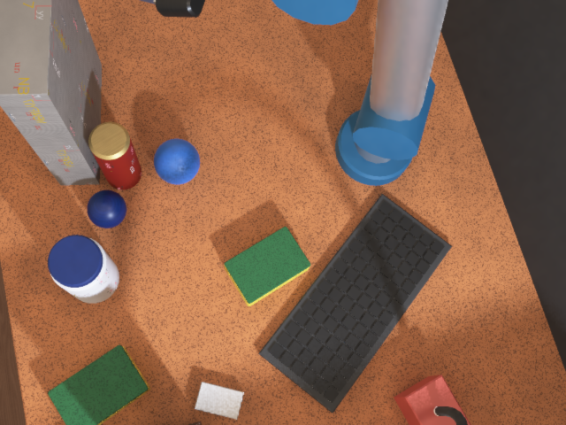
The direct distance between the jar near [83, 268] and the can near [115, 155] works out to 0.151 metres.
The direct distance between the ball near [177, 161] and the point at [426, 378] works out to 0.464 metres.
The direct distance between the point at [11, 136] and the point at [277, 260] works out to 0.441 metres.
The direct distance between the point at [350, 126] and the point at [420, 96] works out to 0.206 metres.
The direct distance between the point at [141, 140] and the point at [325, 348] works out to 0.413 metres.
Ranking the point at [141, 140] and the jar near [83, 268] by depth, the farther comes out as the point at [141, 140].
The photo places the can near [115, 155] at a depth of 0.843 metres.
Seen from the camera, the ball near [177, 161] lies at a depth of 0.920 metres.
